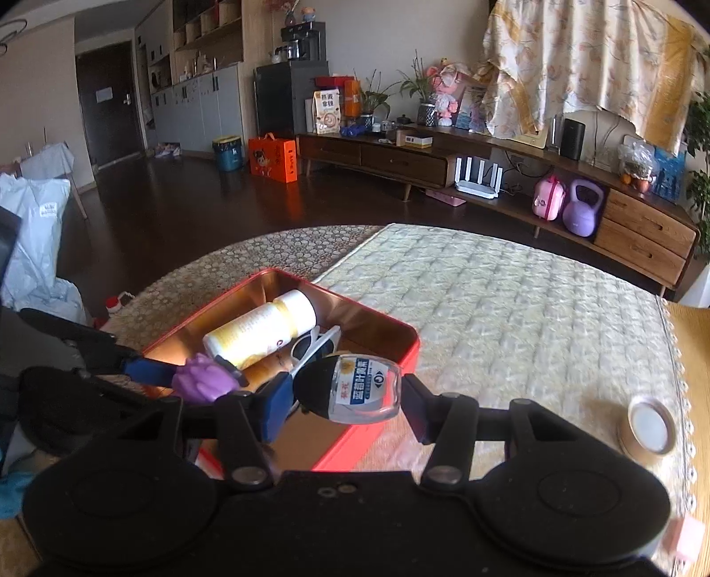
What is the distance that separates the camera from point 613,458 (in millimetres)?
50

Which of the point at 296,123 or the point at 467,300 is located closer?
the point at 467,300

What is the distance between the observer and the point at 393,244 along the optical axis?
502mm

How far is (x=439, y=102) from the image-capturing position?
158.0 centimetres

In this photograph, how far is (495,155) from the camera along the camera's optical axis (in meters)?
1.557

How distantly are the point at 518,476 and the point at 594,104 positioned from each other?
1771mm

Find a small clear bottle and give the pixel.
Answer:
(365, 391)

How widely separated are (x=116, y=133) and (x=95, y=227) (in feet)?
9.416

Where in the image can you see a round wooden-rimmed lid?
(649,428)

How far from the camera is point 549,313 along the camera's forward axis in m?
0.370

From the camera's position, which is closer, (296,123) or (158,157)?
(296,123)

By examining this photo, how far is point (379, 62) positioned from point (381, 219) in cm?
114.3

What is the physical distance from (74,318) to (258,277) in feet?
2.588

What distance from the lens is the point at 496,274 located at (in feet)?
1.442

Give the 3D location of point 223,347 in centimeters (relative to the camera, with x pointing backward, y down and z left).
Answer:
(-27.0, 3.8, 10.8)

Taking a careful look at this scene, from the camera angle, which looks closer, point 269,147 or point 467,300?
point 467,300

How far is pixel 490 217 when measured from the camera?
1712 millimetres

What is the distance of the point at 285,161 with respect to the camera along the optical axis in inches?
83.21

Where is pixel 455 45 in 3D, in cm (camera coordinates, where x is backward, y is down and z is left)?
(-138.3, -146.4, -60.9)
